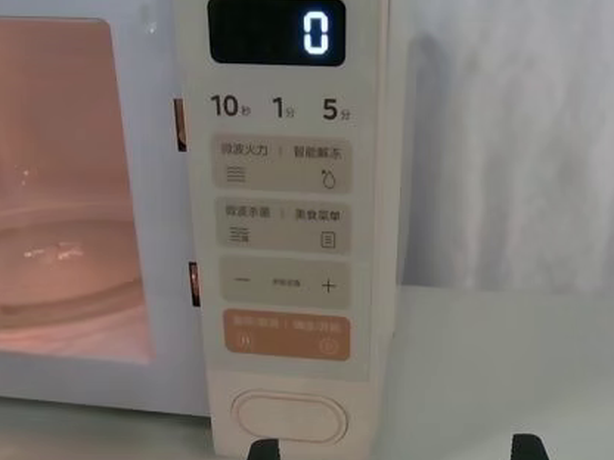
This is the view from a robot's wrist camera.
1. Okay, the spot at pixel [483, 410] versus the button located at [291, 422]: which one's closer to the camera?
The button located at [291, 422].
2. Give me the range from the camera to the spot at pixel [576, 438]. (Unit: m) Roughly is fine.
0.32 m.
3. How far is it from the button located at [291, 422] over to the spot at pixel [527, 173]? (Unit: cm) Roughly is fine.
38 cm.
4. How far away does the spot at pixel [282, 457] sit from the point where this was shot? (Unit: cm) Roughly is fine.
29 cm.
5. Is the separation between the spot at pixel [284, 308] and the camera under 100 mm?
No.
